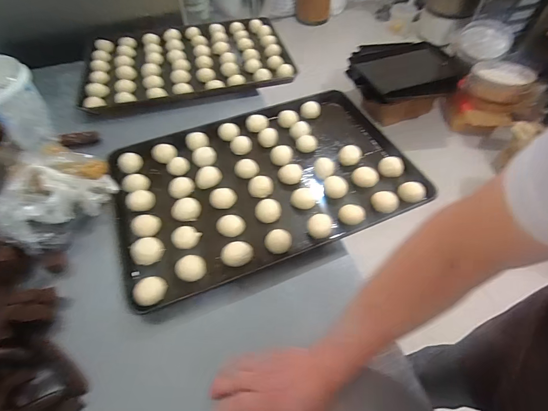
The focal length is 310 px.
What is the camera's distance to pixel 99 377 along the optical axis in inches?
20.07

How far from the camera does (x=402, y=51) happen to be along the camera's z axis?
194.7 cm

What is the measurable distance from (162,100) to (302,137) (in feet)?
1.297

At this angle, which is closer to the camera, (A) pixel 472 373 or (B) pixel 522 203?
(B) pixel 522 203

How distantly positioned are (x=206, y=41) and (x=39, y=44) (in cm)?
69.7

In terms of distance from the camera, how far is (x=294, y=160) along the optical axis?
0.681m

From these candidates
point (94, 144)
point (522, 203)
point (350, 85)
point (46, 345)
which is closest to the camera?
point (522, 203)

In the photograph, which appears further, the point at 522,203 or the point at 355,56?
the point at 355,56

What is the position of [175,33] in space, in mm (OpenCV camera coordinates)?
(-322, -563, 1001)

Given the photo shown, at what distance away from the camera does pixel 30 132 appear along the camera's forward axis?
0.685 metres

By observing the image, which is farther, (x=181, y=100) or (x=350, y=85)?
(x=350, y=85)

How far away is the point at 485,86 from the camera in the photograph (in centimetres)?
175.6

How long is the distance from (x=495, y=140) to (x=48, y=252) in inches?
91.37

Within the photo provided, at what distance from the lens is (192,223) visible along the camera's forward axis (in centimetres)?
59.0

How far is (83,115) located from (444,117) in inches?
79.44

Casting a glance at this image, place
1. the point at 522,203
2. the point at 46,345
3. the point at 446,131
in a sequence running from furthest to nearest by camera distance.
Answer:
the point at 446,131, the point at 46,345, the point at 522,203

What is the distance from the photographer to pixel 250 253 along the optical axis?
0.531m

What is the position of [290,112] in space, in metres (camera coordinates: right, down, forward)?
(0.042, -0.228, 0.754)

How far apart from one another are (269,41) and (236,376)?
3.074 feet

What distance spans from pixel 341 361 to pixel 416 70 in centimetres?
204.2

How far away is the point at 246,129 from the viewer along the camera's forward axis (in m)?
0.748

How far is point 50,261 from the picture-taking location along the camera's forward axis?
0.535 metres

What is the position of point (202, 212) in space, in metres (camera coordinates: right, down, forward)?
(-0.140, 0.013, 0.598)
